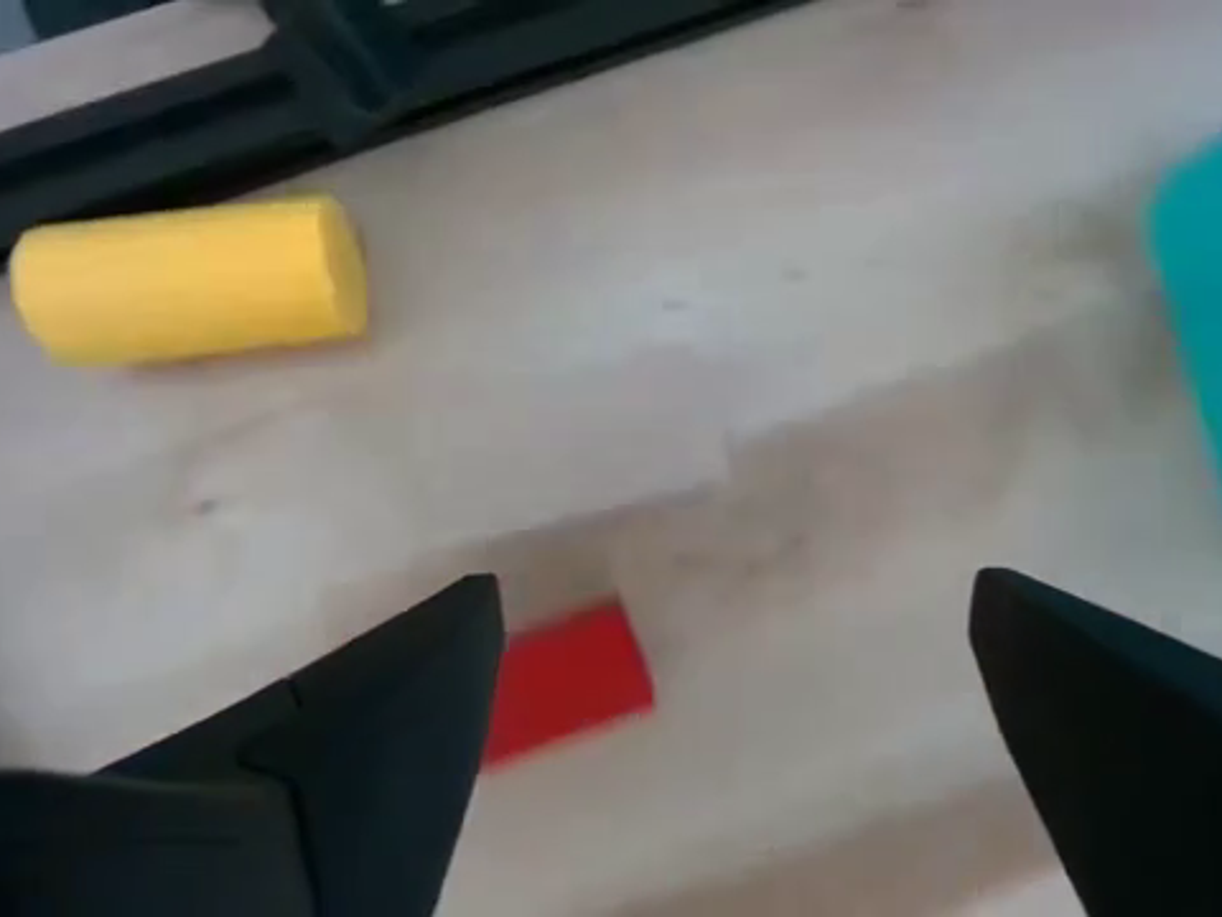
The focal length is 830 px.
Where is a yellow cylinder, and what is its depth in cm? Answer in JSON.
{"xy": [192, 276], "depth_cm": 16.4}
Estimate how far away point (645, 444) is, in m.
0.202
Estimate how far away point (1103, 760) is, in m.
0.079
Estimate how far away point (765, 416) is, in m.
0.204
